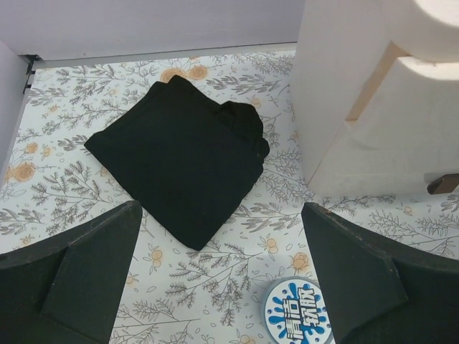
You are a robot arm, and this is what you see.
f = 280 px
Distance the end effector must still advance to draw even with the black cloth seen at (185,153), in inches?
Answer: 6.8 in
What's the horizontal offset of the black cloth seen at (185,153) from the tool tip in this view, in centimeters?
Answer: 5.0 cm left
